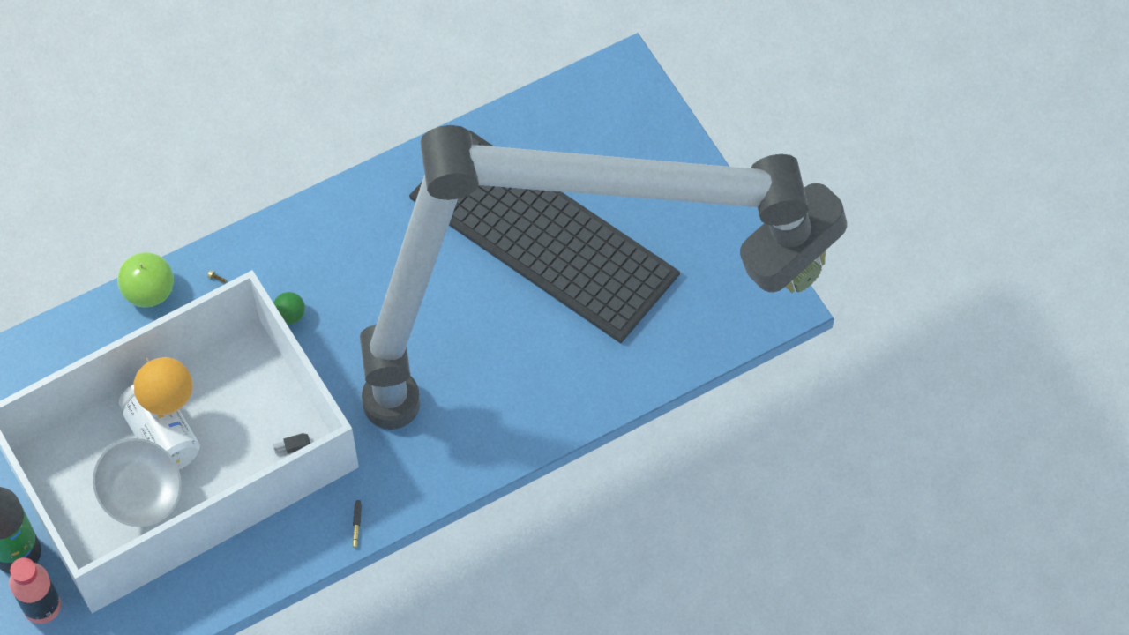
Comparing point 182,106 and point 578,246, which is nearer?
point 578,246

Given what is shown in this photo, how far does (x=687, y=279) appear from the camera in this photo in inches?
129.48

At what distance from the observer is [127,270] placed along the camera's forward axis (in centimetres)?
322.1

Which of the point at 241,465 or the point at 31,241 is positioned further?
the point at 31,241

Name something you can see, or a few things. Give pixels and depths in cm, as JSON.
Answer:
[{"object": "gear", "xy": [807, 277], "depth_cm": 304.3}, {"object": "bowl", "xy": [137, 482], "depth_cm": 309.1}]

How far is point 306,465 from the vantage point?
10.071 ft

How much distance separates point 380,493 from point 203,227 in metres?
1.191

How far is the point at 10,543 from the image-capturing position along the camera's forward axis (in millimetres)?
3011

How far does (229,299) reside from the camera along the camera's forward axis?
3168 millimetres

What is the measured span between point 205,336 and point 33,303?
40.33 inches

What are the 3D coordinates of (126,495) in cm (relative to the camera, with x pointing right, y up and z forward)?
(-54.5, -22.1, 308.1)

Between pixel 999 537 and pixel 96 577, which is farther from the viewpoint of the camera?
pixel 999 537

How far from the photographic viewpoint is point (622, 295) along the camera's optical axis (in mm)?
3258

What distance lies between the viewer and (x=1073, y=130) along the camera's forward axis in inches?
169.43

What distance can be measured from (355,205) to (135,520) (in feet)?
1.797

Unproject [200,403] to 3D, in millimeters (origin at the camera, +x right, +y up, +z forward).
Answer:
(-471, -111, 3200)

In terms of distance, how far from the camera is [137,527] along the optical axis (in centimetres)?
312.1

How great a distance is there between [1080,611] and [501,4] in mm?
1475
